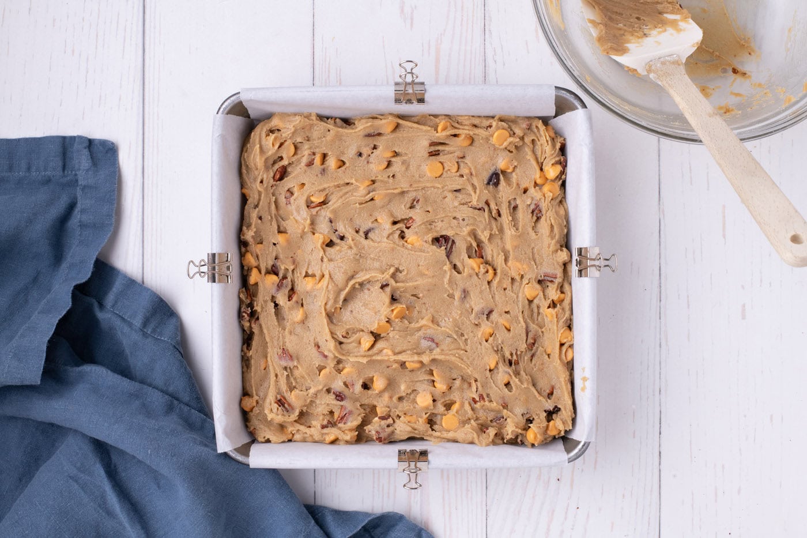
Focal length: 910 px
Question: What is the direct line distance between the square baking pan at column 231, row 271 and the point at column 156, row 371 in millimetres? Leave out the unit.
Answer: 93

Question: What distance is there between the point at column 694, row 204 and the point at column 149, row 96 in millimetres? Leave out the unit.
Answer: 357

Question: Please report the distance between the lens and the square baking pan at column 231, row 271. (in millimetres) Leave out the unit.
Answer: 528

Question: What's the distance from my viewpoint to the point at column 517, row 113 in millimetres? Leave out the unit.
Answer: 547

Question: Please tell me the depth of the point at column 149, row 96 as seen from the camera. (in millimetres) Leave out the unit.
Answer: 589

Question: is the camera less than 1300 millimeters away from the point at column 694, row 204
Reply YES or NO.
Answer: YES

